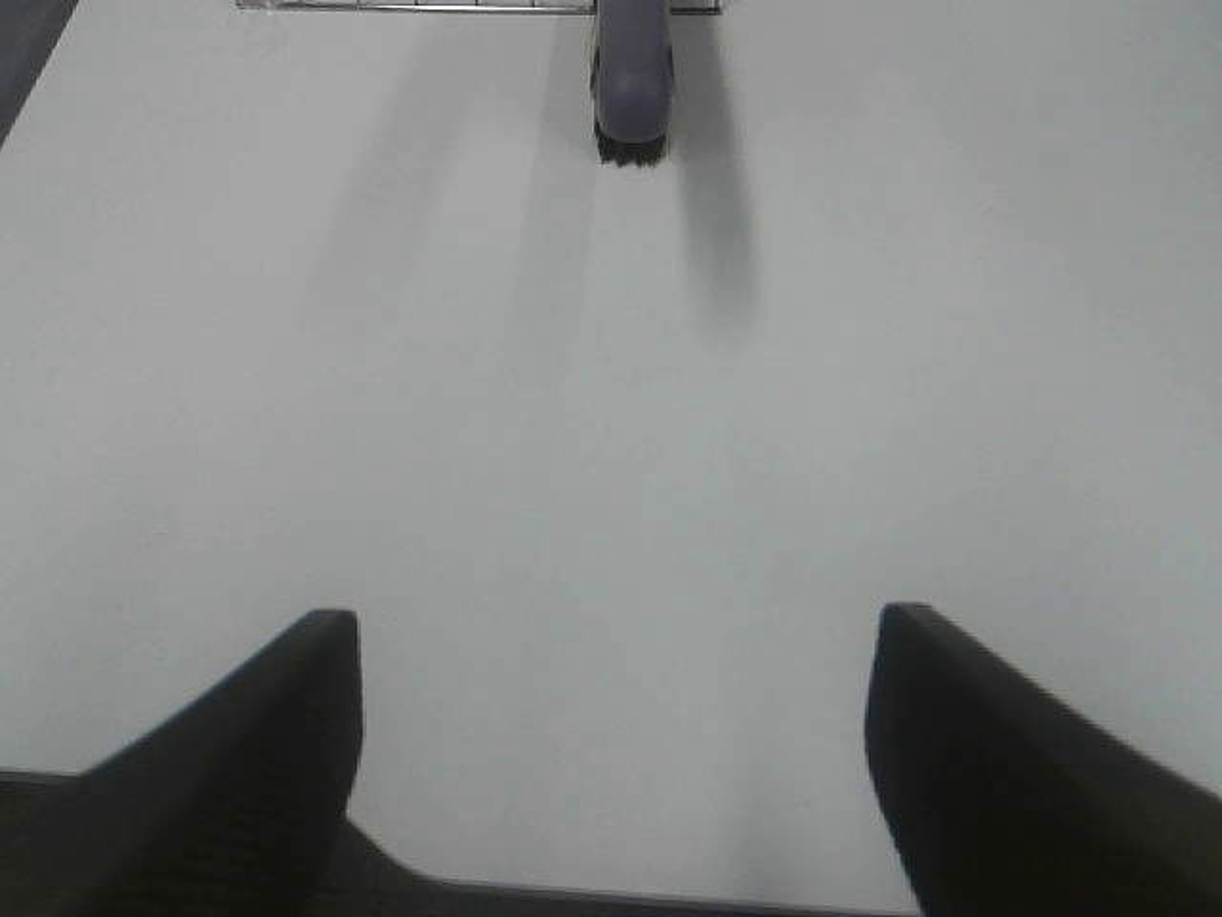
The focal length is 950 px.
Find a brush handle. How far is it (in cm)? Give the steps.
Position in the image: (634, 71)
Edge pixels: (594, 71), (671, 71)
Apparent span = 671 - 594 = 77 px
Physical span: about 3.6 cm
Depth = focal length * physical span / apparent span = 950 * 3.6 / 77 = 44.4 cm
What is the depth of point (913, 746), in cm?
10.7
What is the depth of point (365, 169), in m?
0.49
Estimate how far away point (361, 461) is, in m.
0.39
